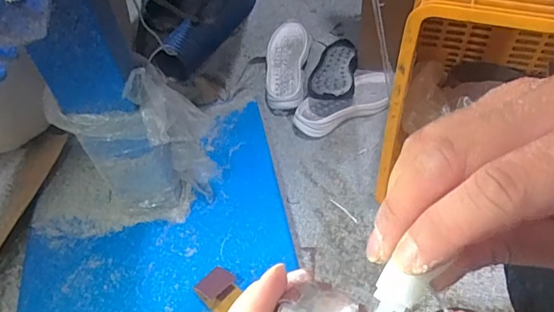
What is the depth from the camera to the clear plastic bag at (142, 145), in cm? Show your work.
Edge pixels: (47, 119), (212, 120)
Real size across the view ~ 28.6 cm
Size in the image = sqrt((212 - 47)**2 + (120 - 119)**2) = 165 px
Focal length ~ 460 px
Depth = focal length * real size / size in the image = 460 * 28.6 / 165 = 79.7 cm
